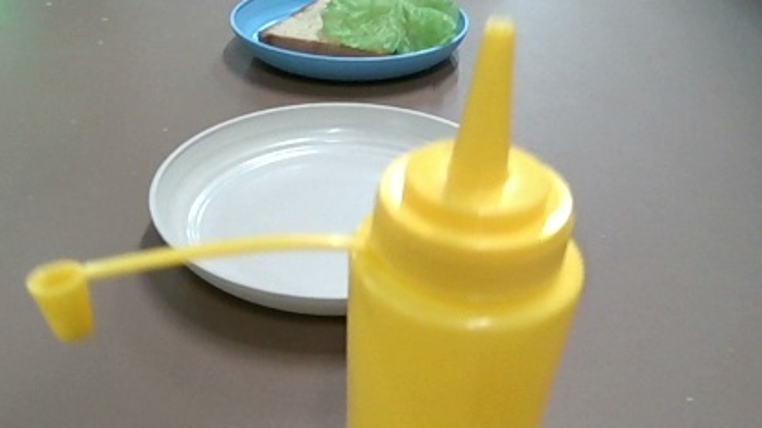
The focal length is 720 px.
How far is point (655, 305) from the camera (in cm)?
35.0
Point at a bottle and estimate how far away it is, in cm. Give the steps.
Location: (460, 403)
Opposite edges: (347, 335), (567, 335)
Span in pixels = 567 - 347 = 220 px
Physical span ~ 4.4 cm
Distance = focal length * physical span / span in pixels = 720 * 4.4 / 220 = 14.4 cm
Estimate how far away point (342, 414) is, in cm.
29.0
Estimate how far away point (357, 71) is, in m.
0.53
